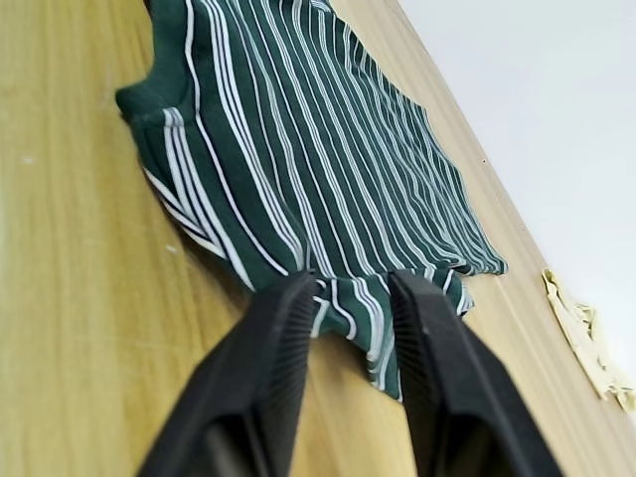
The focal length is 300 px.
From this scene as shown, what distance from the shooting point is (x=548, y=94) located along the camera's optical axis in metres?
0.598

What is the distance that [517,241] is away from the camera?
0.538 metres

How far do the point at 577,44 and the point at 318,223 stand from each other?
0.717 m

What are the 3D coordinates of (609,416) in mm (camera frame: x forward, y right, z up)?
(460, 449, -253)

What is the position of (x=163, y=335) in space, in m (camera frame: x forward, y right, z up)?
(0.108, -0.057, -0.029)

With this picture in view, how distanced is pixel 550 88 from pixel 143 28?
2.386ft

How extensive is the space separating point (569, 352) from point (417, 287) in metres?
0.556

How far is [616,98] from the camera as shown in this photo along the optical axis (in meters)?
0.530

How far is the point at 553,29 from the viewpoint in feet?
1.889

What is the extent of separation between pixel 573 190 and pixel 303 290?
0.720 m

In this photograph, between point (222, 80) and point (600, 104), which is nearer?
point (222, 80)

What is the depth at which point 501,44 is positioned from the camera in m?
0.637

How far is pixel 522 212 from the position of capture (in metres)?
0.648

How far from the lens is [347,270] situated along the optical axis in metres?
0.186

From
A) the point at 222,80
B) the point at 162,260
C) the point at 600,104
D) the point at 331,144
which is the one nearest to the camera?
the point at 162,260

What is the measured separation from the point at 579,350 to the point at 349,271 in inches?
20.87

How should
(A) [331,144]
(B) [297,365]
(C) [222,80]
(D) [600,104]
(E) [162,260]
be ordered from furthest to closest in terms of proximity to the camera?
(D) [600,104], (A) [331,144], (C) [222,80], (E) [162,260], (B) [297,365]

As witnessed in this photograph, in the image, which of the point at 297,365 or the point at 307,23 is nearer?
the point at 297,365

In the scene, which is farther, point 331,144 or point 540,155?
point 540,155

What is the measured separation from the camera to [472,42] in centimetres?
67.0

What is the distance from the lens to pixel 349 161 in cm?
25.3

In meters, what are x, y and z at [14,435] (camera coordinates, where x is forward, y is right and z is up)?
(0.078, -0.082, -0.048)

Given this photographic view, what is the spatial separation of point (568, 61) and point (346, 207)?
665mm
